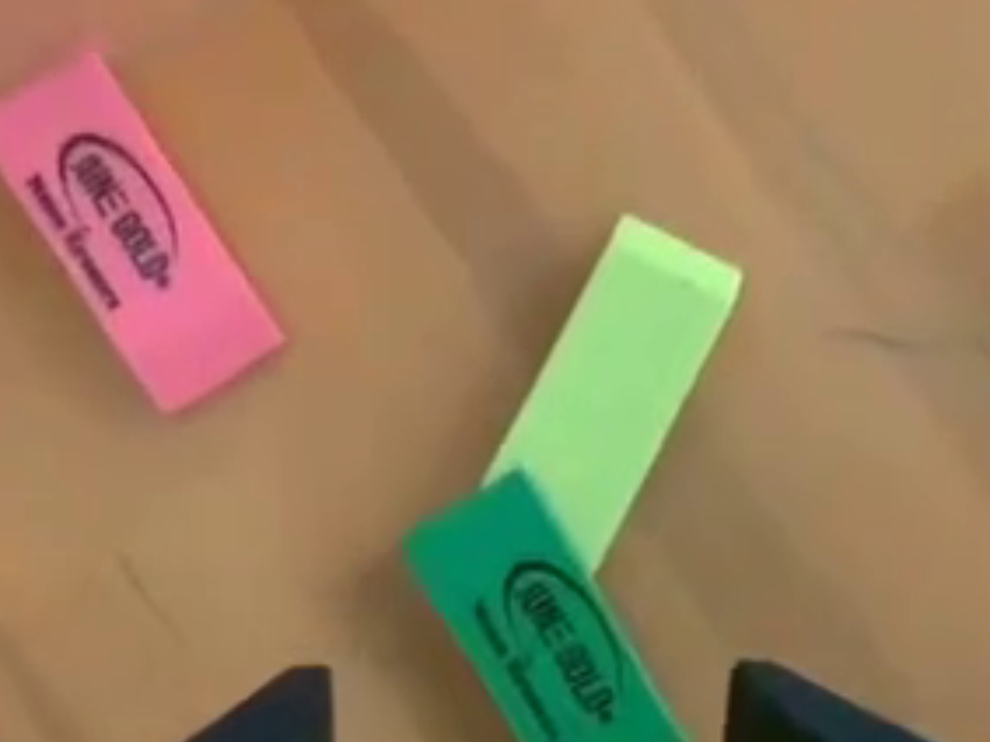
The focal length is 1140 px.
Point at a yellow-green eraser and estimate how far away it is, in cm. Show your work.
Location: (620, 376)
Edges: (550, 507), (687, 243)
Span in the image = √((687 − 550)² + (507 − 243)²) = 297 px
Actual span ≈ 4.2 cm
Distance = focal length × actual span ÷ span in the image = 1140 × 4.2 ÷ 297 = 16.1 cm
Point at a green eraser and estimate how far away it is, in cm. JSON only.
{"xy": [547, 642], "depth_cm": 15.3}
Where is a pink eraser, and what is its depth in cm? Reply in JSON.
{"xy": [131, 225], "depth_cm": 16.0}
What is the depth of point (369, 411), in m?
0.168
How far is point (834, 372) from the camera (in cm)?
16.7
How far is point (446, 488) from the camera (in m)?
0.167
